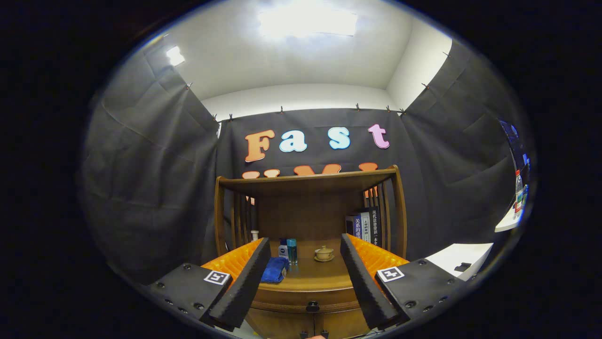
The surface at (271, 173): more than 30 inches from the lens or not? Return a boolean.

true

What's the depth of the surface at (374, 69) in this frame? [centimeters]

203.8

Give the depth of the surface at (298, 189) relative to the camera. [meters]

0.647

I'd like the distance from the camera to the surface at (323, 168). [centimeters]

140.3

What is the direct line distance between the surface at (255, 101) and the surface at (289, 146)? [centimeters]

153.8

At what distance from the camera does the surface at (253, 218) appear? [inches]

29.0

